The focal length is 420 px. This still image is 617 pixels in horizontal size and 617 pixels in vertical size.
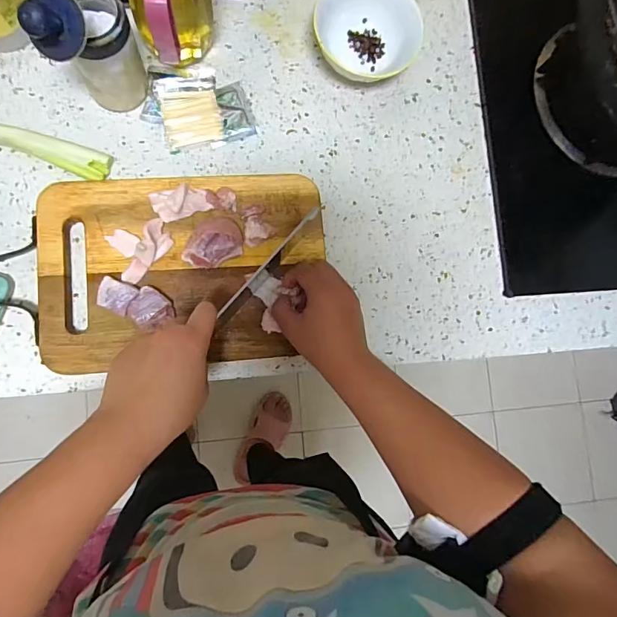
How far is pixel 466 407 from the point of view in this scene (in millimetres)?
1337

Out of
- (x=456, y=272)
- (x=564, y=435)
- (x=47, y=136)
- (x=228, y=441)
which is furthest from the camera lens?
(x=564, y=435)

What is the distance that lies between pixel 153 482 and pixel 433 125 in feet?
2.335

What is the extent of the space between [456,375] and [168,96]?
1.151 m

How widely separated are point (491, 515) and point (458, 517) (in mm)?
21

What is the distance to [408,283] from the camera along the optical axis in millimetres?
507

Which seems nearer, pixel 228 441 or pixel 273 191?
pixel 273 191

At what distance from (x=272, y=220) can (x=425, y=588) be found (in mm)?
345

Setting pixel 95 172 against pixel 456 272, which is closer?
pixel 95 172

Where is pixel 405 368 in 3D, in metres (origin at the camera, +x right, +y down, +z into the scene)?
(0.286, 0.177, 1.296)

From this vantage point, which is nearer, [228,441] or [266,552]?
[266,552]

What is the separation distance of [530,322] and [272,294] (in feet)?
1.062

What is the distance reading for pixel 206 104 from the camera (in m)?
0.465

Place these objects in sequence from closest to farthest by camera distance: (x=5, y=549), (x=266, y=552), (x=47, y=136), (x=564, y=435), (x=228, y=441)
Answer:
(x=5, y=549) → (x=266, y=552) → (x=47, y=136) → (x=228, y=441) → (x=564, y=435)

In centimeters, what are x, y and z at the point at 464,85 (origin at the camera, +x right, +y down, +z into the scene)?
(19.7, -28.6, 53.9)

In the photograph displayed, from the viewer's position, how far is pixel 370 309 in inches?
19.49

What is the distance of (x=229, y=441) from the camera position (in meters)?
1.197

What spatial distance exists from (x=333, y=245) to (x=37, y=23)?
0.337 m

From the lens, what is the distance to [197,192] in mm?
434

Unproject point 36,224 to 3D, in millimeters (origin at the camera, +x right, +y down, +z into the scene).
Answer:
(-283, -87, 409)

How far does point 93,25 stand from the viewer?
377 millimetres

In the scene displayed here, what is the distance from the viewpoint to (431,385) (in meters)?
1.311

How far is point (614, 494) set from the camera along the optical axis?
1507 mm
